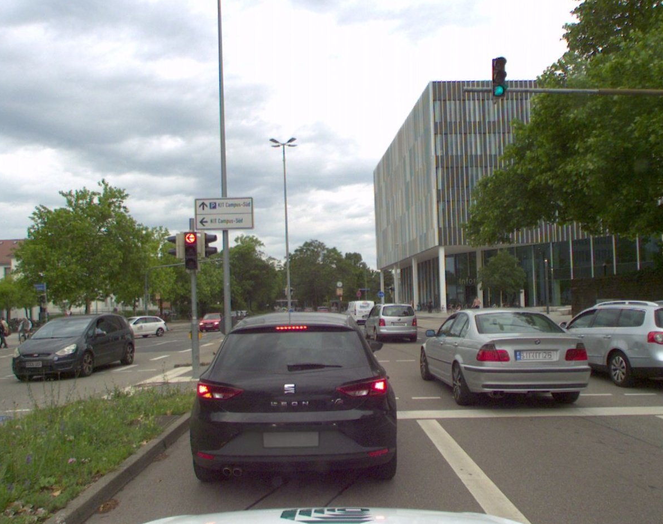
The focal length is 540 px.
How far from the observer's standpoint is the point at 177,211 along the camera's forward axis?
16.1m

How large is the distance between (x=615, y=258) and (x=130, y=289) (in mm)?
52655

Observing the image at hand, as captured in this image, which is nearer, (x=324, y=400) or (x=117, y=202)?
(x=324, y=400)

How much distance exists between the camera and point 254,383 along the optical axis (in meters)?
4.07

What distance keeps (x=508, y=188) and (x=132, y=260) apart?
35029mm

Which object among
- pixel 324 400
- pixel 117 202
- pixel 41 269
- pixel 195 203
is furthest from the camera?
pixel 117 202

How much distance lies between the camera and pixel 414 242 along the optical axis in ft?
256

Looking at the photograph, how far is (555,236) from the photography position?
67474mm

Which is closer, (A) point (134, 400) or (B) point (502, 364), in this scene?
(B) point (502, 364)

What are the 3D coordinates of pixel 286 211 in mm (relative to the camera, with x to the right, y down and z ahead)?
(-3648, -3814, 42917)

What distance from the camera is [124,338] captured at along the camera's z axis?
53.9ft

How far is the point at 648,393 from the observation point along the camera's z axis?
8.70 meters

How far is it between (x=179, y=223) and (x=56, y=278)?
29.4 m

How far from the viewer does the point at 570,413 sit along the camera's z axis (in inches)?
284

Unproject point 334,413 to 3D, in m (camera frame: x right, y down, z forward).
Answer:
(0.01, 1.18, 4.23)

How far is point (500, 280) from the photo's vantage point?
163 ft

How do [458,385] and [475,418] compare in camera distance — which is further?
[458,385]

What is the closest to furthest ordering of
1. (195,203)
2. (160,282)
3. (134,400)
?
(134,400) → (195,203) → (160,282)

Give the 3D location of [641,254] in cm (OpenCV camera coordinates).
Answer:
(3335, -66, 5984)

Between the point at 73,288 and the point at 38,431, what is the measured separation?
39166 millimetres

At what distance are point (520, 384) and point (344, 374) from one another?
125 inches

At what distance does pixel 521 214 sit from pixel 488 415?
15236mm

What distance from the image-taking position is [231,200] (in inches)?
642
